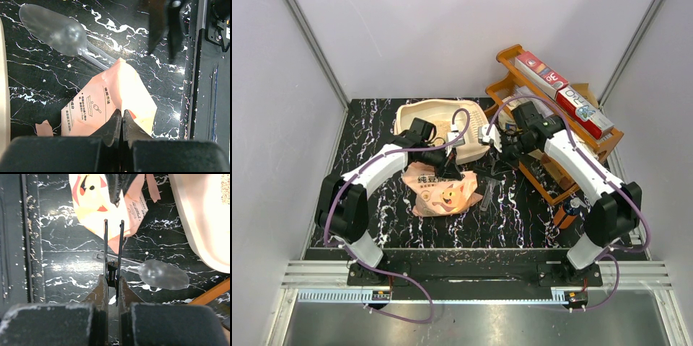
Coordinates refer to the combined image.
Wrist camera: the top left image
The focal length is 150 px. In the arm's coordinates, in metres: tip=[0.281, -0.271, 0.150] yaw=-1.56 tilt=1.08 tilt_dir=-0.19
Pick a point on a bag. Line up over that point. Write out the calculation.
Bag: at (123, 84)
Going straight down, the gripper lands at: (96, 116)
Error right in the picture ≈ -0.006 m (as if seen from straight overhead; perspective puts the point's pixel right of the landing spot)
Error up in the picture ≈ 0.024 m
Picture right, in the arm's axes = (cos(yaw), sin(yaw)) = (cos(-1.56), sin(-1.56)) = (0.011, -1.000)
Picture up, in the arm's axes = (-sin(yaw), cos(yaw)) = (1.000, 0.011)
Move = error right × picture right + error up × picture up = -0.006 × (0.011, -1.000) + 0.024 × (1.000, 0.011) = (0.024, 0.006) m
Goal = tip + move = (0.281, -0.271) + (0.024, 0.006) = (0.305, -0.265) m
Length of the move = √(0.024² + 0.006²) = 0.025 m
Lined up before moving (within 0.02 m)? 0.025 ≥ 0.02, so no
